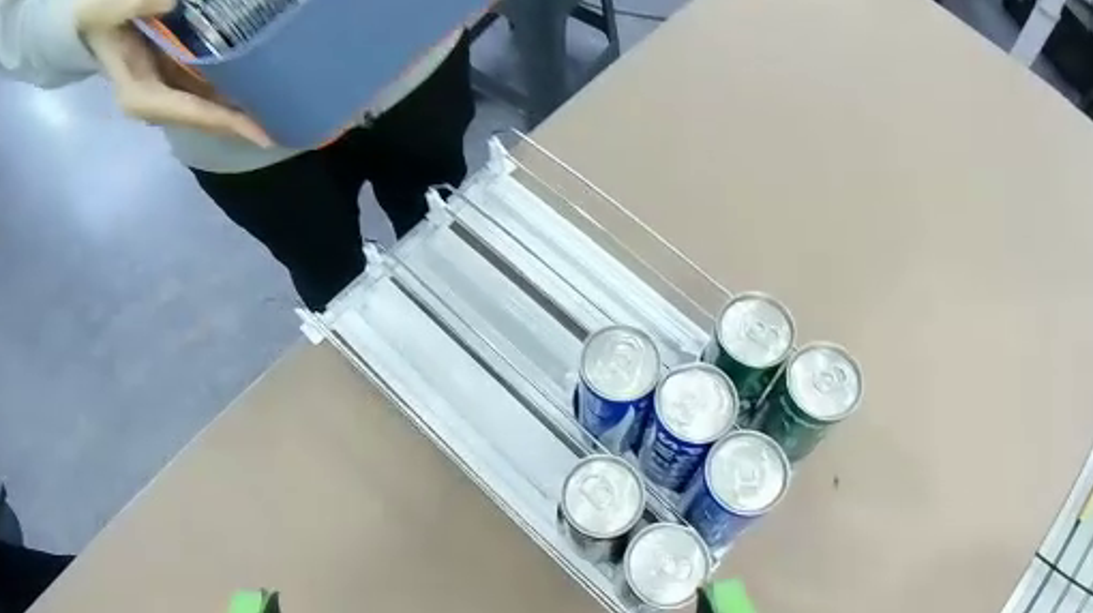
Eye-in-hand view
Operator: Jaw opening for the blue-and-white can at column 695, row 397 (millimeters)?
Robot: About 43 millimeters, judging by the image.
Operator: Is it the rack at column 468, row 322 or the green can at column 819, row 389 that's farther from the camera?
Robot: Probably the rack.
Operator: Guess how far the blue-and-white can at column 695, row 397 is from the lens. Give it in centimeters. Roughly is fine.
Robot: About 46 centimeters from the camera.
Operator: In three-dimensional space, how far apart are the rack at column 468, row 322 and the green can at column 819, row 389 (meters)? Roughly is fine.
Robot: About 0.30 meters, straight-line.
